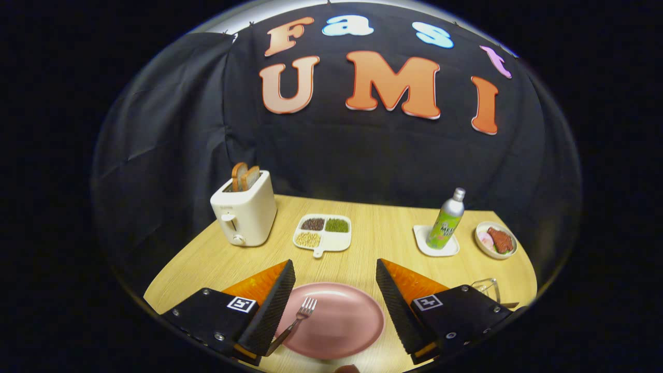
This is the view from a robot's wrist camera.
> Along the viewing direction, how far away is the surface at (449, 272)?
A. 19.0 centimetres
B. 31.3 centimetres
B
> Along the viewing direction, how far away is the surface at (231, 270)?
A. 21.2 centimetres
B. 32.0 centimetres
B
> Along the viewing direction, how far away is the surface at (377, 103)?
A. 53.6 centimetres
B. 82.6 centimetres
A
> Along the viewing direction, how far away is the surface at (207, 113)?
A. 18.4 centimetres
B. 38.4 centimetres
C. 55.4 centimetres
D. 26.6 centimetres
C
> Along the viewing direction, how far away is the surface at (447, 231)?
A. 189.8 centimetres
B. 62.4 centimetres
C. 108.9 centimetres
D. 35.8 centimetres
D
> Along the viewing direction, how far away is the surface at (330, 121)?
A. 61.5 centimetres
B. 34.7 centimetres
A
